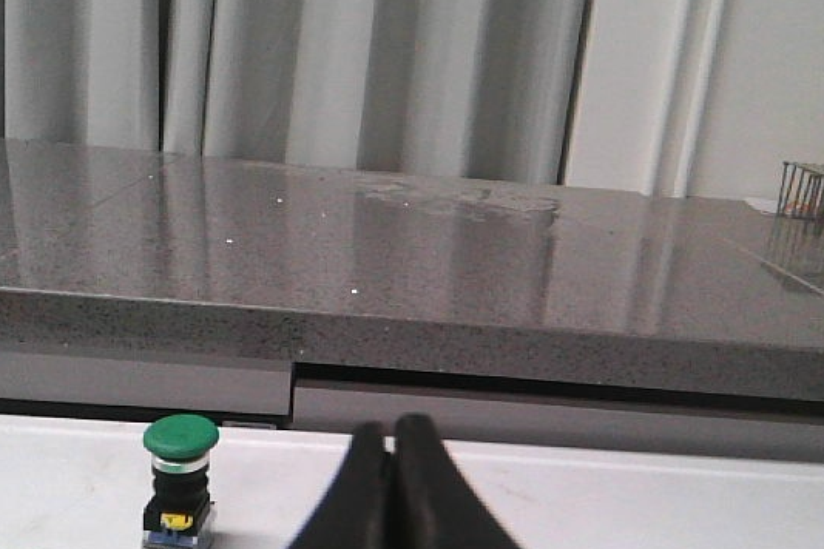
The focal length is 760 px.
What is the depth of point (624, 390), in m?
0.57
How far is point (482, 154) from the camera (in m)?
1.16
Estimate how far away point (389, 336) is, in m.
0.54
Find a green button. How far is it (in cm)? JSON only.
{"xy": [179, 437], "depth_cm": 39.7}
